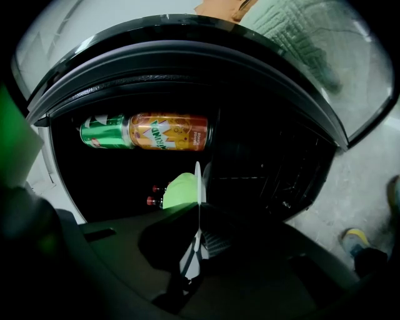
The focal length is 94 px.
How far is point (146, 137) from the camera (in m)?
0.10
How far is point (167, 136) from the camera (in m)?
0.11
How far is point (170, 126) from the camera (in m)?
0.10
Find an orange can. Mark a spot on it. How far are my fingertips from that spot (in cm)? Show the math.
Where the fingertips would meet: pixel (194, 202), depth ≈ 10.7 cm
Orange can: pixel (168, 131), depth ≈ 10.5 cm
Forward = object depth − fingertip depth = 10.5 − 10.7 = -0.2 cm
Right of the fingertips ≈ -3.0 cm
Down from the fingertips ≈ -8.4 cm
Straight-line distance = √(forward² + right² + down²) = √((-0.2)² + (-3.0)² + (-8.4)²) = 8.9 cm
